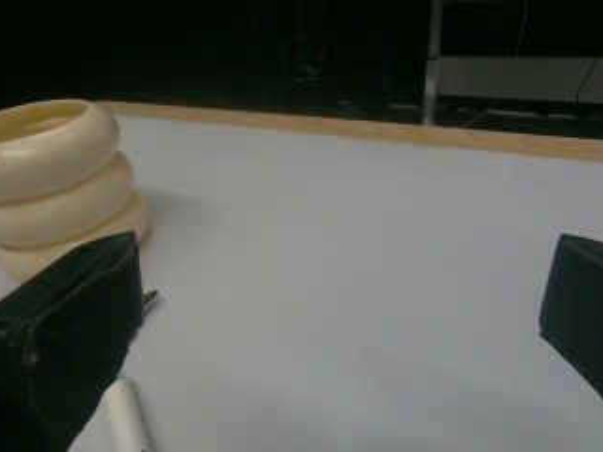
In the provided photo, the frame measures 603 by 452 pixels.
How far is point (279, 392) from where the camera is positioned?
0.191 m

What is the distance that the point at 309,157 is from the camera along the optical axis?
396mm

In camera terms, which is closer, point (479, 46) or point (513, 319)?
point (513, 319)

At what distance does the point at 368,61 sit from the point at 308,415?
1783 mm

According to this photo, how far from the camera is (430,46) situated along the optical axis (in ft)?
5.047

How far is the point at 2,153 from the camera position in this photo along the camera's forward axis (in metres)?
0.216

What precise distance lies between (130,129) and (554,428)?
1.694 ft

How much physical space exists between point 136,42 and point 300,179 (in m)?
1.417

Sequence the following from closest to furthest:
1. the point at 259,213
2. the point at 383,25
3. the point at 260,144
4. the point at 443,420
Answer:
the point at 443,420 < the point at 259,213 < the point at 260,144 < the point at 383,25

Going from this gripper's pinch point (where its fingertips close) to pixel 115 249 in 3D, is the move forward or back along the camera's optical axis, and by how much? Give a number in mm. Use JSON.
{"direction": "back", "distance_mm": 35}

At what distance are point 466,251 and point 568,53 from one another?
169.8 cm

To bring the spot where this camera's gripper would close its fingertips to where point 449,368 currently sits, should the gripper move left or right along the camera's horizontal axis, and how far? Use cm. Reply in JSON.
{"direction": "right", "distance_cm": 6.2}

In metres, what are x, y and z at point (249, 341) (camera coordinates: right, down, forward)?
(-0.028, 0.061, 0.217)

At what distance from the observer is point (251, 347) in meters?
0.214

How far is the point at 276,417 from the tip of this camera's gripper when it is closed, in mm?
106

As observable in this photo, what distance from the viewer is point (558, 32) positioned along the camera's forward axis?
5.024 feet

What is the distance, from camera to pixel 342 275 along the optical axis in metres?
0.252

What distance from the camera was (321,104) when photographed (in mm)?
2079

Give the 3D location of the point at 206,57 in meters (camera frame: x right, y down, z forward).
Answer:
(-0.354, -0.627, 1.514)

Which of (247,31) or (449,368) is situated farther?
(247,31)

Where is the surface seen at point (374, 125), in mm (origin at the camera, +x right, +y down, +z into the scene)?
(89, -124, 503)

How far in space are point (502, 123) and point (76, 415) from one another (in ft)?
6.732

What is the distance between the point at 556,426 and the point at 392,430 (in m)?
0.066

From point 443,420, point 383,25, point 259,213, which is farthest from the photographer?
point 383,25

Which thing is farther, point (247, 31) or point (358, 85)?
point (358, 85)

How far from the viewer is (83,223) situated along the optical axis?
24.7 cm

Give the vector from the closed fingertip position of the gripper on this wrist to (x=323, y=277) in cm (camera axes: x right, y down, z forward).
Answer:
(0.5, 2.5, 14.0)
